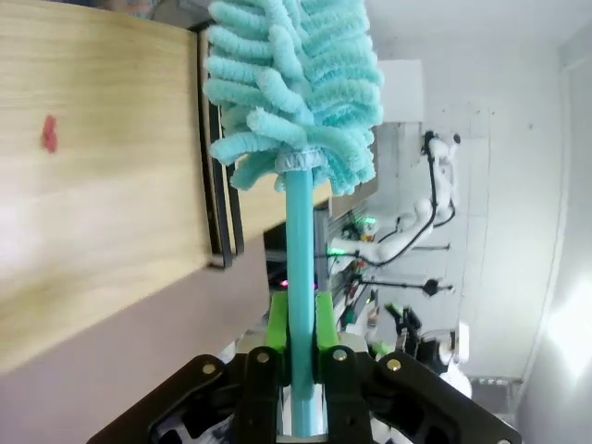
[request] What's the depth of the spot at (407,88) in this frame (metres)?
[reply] ~1.947 metres
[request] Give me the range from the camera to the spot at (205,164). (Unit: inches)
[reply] ~10.2 inches
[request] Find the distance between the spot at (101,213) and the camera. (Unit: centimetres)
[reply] ~18.1 centimetres
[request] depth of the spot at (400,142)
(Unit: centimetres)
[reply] ~306.5 centimetres
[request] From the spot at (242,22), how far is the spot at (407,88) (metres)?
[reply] ~2.143 metres
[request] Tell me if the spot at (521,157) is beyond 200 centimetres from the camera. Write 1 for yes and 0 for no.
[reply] 1
